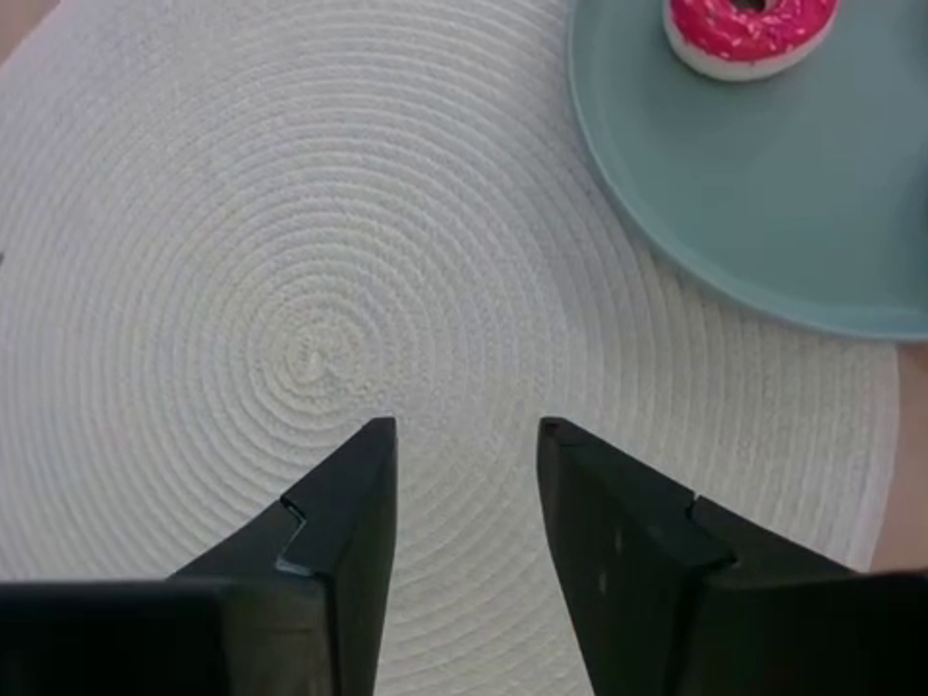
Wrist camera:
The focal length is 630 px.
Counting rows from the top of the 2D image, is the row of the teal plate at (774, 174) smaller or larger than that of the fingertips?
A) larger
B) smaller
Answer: B) smaller
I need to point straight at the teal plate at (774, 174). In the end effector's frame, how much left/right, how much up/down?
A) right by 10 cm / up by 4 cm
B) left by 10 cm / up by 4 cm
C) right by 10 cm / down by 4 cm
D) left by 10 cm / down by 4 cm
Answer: A) right by 10 cm / up by 4 cm
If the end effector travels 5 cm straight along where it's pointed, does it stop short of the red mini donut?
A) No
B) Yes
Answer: B) Yes
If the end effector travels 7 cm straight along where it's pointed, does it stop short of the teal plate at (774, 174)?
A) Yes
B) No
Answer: A) Yes
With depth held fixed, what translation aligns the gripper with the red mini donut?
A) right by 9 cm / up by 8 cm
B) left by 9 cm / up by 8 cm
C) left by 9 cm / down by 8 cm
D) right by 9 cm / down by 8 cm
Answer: A) right by 9 cm / up by 8 cm
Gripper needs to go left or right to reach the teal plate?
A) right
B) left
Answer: A) right
